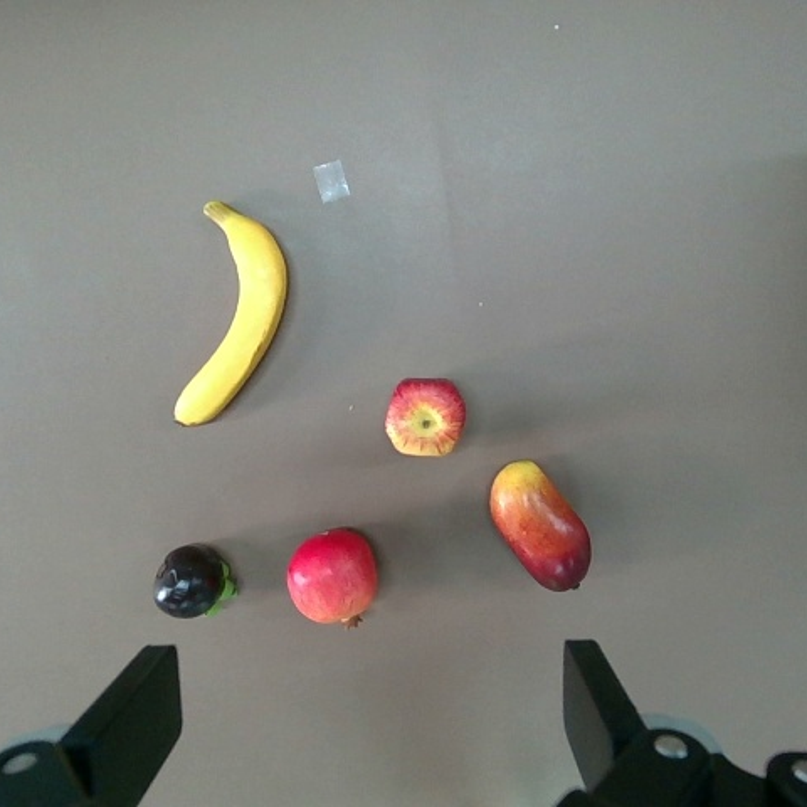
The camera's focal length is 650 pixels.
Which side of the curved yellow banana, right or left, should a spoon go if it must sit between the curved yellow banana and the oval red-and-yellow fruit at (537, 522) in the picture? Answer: Right
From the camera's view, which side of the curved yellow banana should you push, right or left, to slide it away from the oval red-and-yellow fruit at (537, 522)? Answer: Right
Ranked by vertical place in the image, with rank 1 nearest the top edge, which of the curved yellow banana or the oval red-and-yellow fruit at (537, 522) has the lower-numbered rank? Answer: The curved yellow banana
